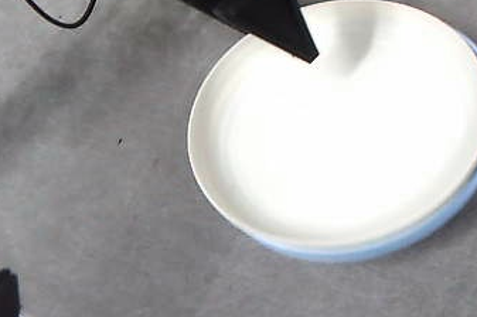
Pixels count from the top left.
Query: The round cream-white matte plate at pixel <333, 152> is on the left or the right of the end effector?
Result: right
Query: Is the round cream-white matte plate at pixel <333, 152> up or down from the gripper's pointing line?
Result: down
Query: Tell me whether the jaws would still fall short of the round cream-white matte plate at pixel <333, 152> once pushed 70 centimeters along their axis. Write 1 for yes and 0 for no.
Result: 0
